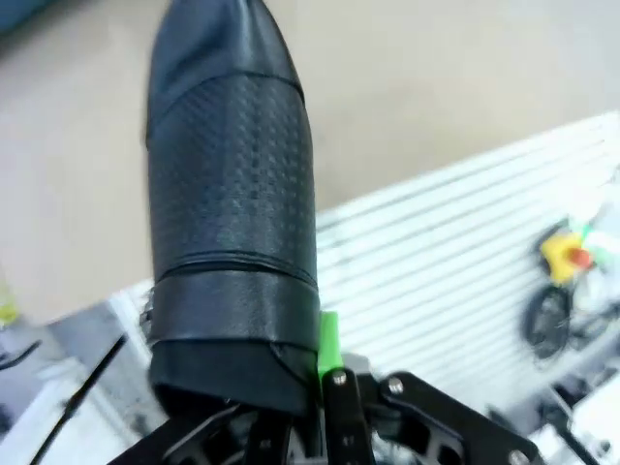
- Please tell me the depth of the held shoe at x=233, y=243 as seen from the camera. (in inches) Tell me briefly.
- The held shoe at x=233, y=243 is at a depth of 4.2 in.
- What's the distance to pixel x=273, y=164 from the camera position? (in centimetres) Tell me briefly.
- Along the camera's viewing axis, pixel x=273, y=164 is 12.1 cm out.
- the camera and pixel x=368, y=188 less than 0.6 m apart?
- yep
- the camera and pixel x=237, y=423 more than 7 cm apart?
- yep
